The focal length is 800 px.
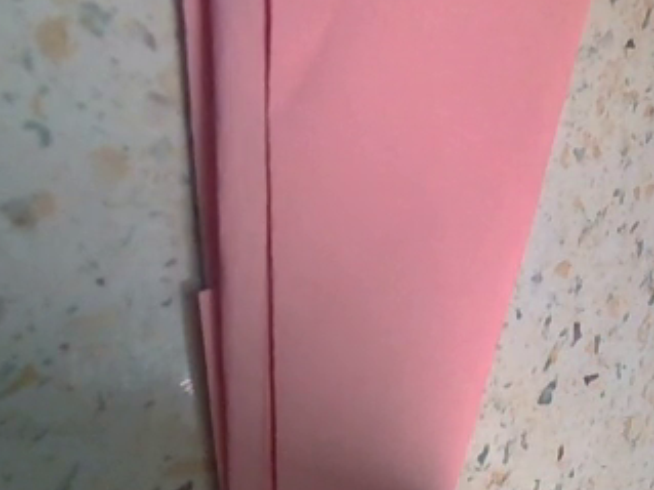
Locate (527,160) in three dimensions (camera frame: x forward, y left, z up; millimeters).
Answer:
(92, -24, 10)

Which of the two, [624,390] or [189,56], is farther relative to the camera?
[624,390]

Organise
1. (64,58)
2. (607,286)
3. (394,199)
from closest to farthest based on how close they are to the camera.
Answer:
(64,58), (394,199), (607,286)

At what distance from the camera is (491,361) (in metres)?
0.094

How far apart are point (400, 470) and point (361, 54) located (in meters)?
0.044

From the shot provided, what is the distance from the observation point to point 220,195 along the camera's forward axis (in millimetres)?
65

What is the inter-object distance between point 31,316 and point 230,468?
2.3cm

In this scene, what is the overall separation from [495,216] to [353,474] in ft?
0.107

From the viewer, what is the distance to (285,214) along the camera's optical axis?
0.069 meters

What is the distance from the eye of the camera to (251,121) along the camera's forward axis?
0.066 metres

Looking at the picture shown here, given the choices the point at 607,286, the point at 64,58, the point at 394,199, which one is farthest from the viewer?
the point at 607,286

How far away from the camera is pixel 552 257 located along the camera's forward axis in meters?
0.102

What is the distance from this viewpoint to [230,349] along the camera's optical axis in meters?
0.068

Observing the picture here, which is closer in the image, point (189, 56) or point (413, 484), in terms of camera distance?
point (189, 56)

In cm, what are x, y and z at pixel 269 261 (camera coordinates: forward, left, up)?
(6.9, 0.5, -0.1)

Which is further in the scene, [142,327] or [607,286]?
[607,286]

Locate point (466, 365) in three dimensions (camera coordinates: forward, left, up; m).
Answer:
(0.091, -0.016, -0.014)

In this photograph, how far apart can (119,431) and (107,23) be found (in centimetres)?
3.0

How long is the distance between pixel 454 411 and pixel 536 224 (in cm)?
2.6

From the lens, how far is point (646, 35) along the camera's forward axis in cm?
10.9

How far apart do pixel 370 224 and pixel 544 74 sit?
32mm

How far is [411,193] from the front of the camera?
0.260 ft

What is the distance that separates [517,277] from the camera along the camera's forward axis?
97 millimetres
